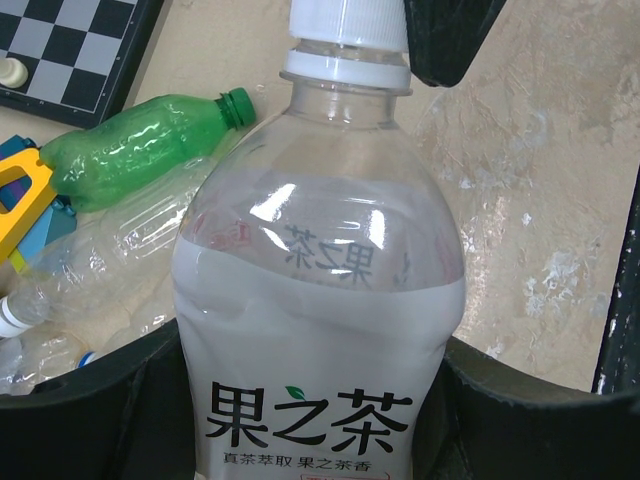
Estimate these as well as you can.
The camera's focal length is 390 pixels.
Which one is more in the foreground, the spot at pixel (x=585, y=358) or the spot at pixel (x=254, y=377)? Should be the spot at pixel (x=254, y=377).
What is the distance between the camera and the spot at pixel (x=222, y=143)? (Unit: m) About 0.329 m.
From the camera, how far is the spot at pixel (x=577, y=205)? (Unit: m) Its depth is about 0.297 m.
